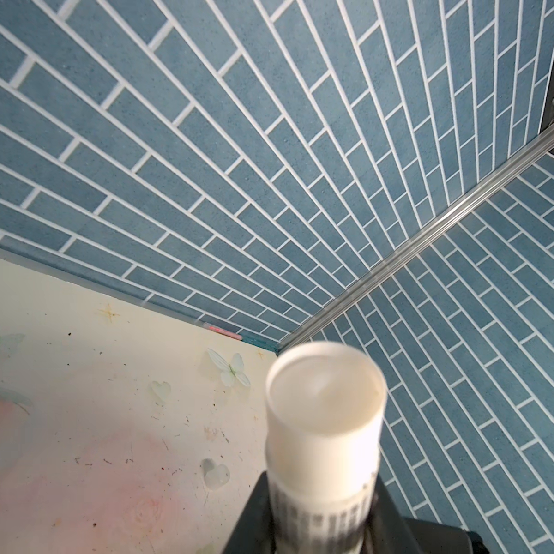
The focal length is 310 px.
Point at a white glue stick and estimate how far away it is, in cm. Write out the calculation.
Pixel: (326, 385)
Edges: (266, 448), (378, 448)
Apparent size = 378 - 266 = 112 px
Real size ≈ 2.3 cm
Depth = focal length × real size / apparent size = 310 × 2.3 / 112 = 6.4 cm
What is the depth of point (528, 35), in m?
0.52
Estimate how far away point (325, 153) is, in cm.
51.8
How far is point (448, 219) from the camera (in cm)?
78.0
